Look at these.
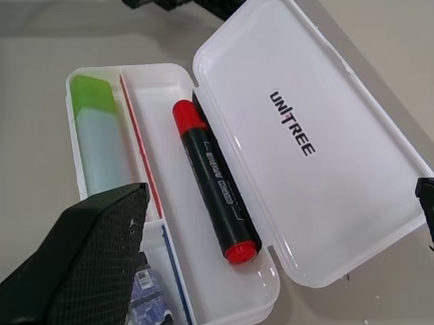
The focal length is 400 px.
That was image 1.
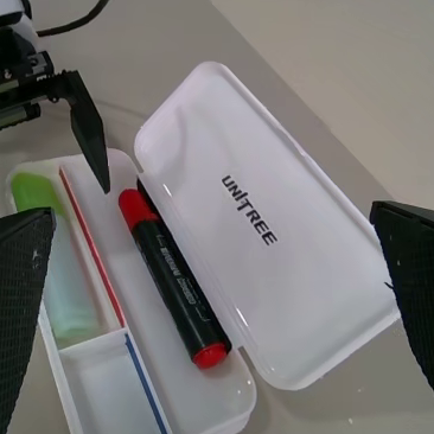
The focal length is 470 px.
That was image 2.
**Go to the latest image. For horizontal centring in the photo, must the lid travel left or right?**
left

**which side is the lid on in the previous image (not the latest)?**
right

